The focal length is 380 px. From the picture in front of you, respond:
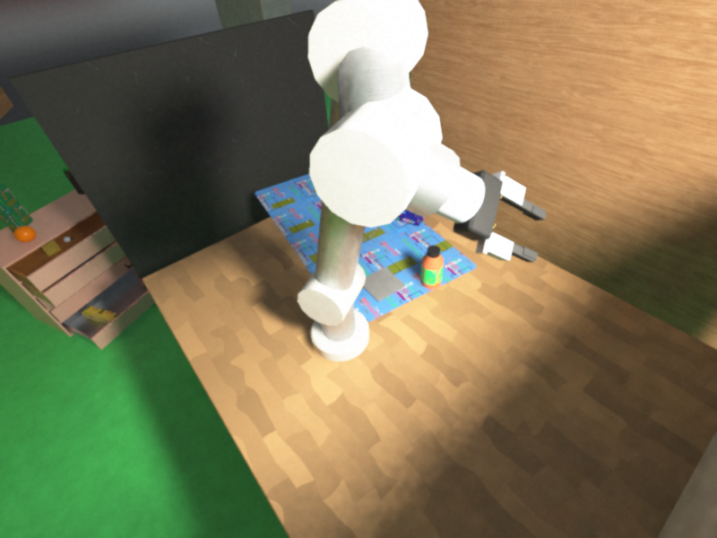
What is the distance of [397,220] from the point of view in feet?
3.643

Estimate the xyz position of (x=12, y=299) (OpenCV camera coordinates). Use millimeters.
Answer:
(-1744, 152, 1893)

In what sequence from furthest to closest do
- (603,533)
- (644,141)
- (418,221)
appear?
1. (418,221)
2. (644,141)
3. (603,533)

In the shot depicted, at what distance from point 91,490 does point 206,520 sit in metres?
0.414

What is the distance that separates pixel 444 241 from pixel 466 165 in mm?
385

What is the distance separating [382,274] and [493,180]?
0.558 meters

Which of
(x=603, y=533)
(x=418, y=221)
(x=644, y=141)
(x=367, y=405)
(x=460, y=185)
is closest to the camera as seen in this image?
(x=460, y=185)

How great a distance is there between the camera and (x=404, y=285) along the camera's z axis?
913mm

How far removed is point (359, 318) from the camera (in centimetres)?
80.8

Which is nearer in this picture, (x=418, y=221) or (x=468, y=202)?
(x=468, y=202)

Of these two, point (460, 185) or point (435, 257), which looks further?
point (435, 257)

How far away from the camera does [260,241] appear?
3.566ft

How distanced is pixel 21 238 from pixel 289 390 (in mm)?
1432

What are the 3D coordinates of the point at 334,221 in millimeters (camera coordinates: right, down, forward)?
(-34, -69, 539)

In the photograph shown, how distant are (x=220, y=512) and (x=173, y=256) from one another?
83.2 cm

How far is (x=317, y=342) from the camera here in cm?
77.1

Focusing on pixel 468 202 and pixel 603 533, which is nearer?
pixel 468 202

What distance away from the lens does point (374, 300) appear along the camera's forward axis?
0.889 meters

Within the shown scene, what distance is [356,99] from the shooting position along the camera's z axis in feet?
1.109

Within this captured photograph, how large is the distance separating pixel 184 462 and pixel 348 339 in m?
0.893

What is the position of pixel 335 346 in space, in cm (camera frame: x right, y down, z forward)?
(-4.6, 15.7, 76.0)

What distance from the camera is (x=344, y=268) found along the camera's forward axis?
615 millimetres

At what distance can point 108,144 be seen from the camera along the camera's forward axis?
3.361 feet
